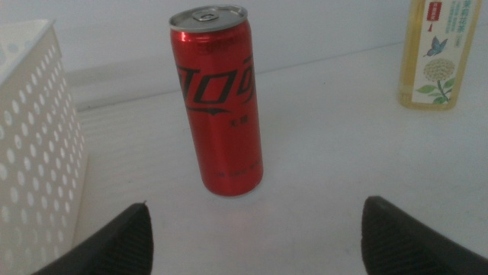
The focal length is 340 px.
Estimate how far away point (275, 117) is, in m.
0.41
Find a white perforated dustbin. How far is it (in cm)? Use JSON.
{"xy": [34, 153], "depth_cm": 22.9}
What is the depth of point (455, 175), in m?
0.30
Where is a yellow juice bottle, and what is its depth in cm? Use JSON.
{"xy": [441, 53], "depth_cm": 34.7}
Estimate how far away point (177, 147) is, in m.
0.38
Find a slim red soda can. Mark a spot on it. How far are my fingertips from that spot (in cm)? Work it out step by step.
Where the fingertips would meet: at (258, 222), depth ≈ 11.9 cm
Slim red soda can: at (219, 99), depth ≈ 23.2 cm
Forward = object depth − fingertip depth = 23.2 − 11.9 = 11.3 cm
Right of the fingertips ≈ -2.2 cm
Down from the fingertips ≈ -5.5 cm
Total distance = √(forward² + right² + down²) = √(11.3² + (-2.2)² + (-5.5)²) = 12.8 cm
